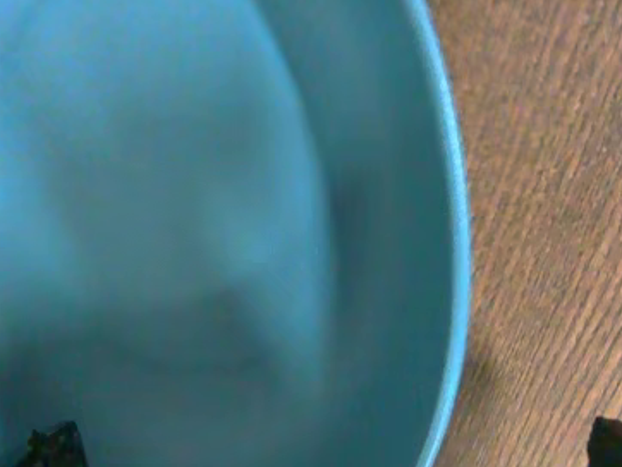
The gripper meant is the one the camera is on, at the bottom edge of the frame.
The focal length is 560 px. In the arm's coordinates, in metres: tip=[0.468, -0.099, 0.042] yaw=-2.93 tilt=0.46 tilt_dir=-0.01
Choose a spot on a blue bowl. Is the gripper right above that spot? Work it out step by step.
Blue bowl: pixel (126, 193)
Where the gripper would land: (379, 378)
Offset right in the picture ≈ -0.086 m
Offset up in the picture ≈ 0.027 m
Picture right, in the arm's axes = (cos(yaw), sin(yaw)) = (cos(-2.93), sin(-2.93)) = (-0.978, -0.210)
Picture up, in the arm's axes = (-sin(yaw), cos(yaw)) = (0.210, -0.978)
Move = offset right × picture right + offset up × picture up = -0.086 × (-0.978, -0.210) + 0.027 × (0.210, -0.978) = (0.090, -0.008) m
Goal = tip + move = (0.468, -0.099) + (0.090, -0.008) = (0.558, -0.107) m
Length of the move = √(0.090² + (-0.008)²) = 0.090 m
Lined up (within 0.02 m)? 0.090 ≥ 0.02, so no
